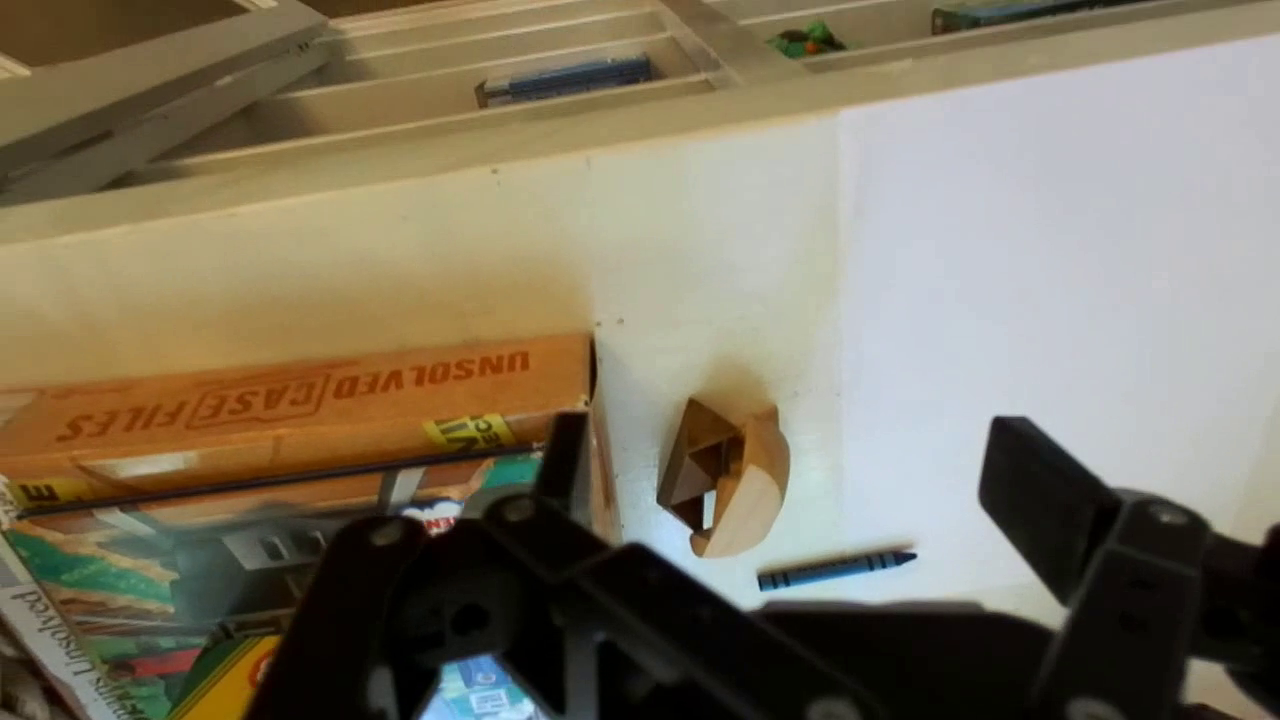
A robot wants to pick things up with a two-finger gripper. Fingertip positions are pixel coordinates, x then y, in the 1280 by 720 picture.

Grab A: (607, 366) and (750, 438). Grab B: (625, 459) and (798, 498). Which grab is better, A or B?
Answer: B

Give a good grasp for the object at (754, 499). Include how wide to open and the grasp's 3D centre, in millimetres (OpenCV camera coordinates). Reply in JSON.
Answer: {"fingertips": [[638, 452], [793, 488]], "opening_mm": 78, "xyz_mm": [34, 50, 338]}

